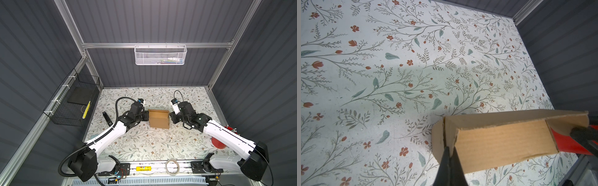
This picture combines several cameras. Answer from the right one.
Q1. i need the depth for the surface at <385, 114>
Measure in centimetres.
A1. 22 centimetres

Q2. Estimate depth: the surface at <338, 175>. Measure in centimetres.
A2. 17 centimetres

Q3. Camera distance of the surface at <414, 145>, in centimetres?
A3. 23 centimetres

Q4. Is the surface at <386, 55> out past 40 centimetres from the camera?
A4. no

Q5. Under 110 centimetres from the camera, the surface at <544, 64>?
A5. yes

